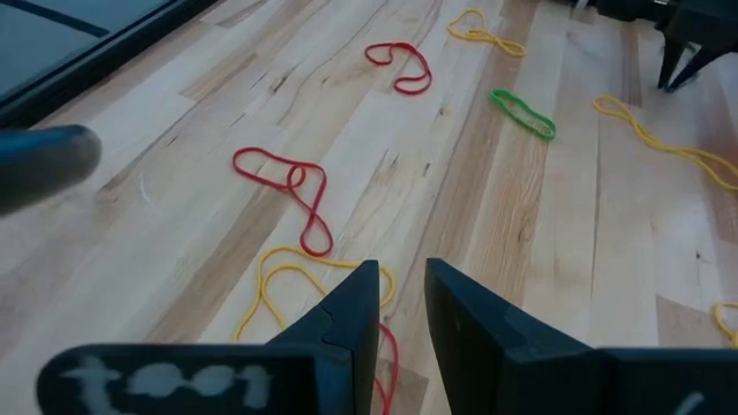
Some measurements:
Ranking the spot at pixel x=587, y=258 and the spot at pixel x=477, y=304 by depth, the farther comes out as the spot at pixel x=587, y=258.
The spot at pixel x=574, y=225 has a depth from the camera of 0.286 m.
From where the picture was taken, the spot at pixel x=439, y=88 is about 0.375 m away.
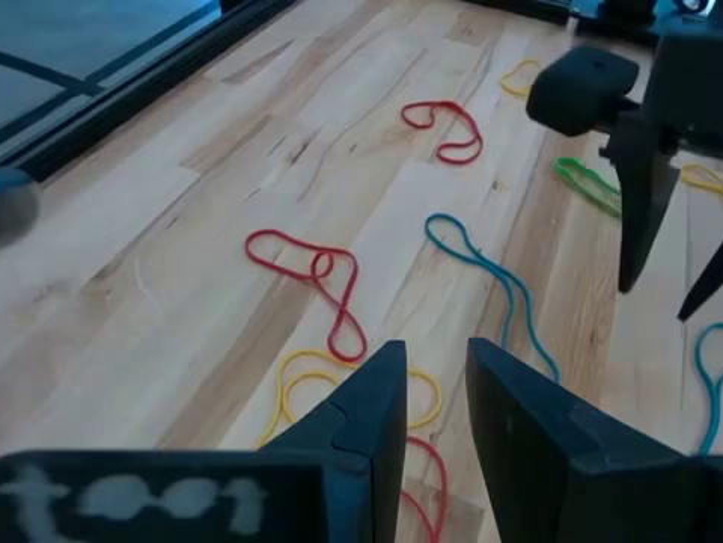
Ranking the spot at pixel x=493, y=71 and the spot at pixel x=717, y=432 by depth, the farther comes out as the spot at pixel x=493, y=71.
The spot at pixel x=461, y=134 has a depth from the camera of 0.416 m.
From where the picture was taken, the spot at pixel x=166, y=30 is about 2.229 m away.
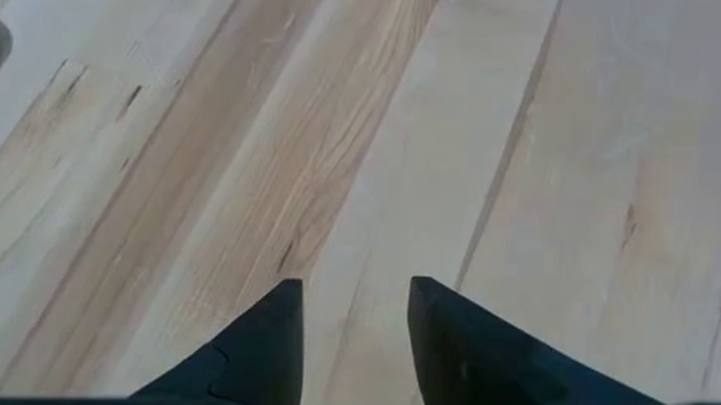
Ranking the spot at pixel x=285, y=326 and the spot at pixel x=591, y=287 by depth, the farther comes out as the spot at pixel x=591, y=287.
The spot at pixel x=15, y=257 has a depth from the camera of 0.173 m.
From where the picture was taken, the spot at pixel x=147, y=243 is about 0.175 m away.
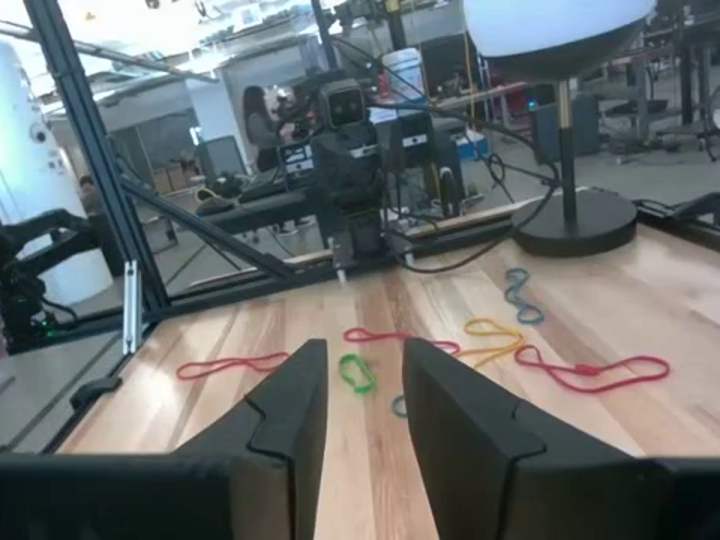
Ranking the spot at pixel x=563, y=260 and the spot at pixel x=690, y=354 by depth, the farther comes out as the spot at pixel x=563, y=260.
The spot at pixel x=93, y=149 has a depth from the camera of 0.682 m.
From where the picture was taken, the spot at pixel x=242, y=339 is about 0.627 m away.
